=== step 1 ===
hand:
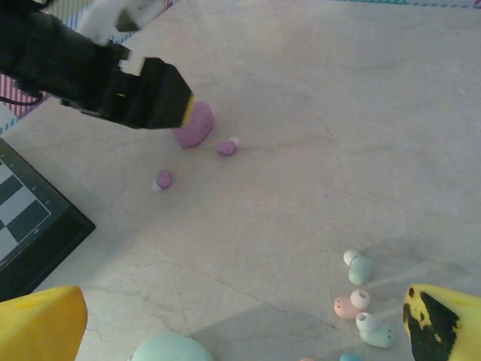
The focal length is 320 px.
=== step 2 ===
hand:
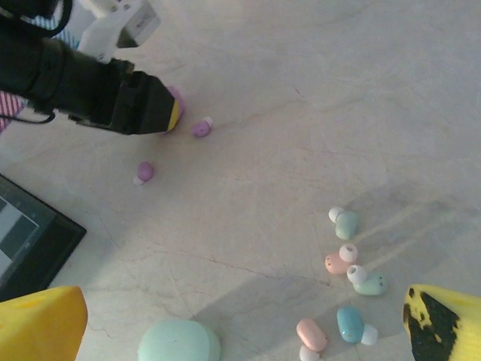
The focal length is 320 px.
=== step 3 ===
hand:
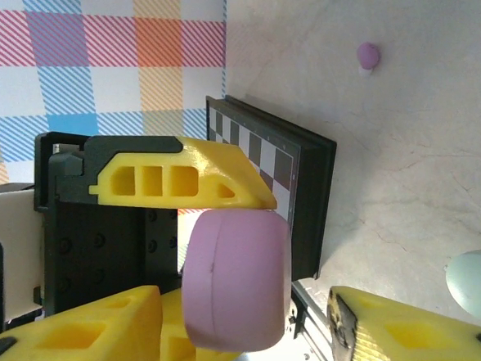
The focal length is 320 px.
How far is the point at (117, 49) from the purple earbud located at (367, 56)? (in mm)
about 495 mm
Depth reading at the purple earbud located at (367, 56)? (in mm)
about 269 mm
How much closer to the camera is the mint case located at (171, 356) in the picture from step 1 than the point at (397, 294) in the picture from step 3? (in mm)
60 mm
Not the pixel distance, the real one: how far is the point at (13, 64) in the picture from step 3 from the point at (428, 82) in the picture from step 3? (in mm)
about 635 mm
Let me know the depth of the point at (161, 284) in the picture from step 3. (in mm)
about 166 mm
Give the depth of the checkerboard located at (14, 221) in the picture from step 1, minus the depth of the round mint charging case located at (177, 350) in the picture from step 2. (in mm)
113 mm
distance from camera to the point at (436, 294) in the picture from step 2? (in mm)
about 81 mm
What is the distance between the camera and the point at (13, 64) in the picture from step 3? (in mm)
about 553 mm
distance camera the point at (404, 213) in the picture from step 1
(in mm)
about 264 mm
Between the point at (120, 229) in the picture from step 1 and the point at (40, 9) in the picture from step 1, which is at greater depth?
the point at (120, 229) in the picture from step 1
